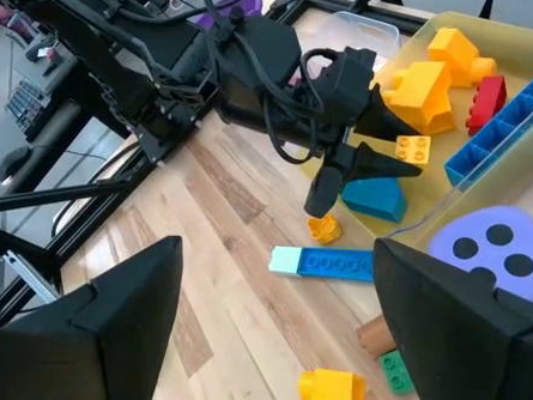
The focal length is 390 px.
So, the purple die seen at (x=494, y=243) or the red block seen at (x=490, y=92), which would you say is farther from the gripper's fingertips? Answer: red block
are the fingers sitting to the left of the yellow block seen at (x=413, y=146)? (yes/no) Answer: Yes.
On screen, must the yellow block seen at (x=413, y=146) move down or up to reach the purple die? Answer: down
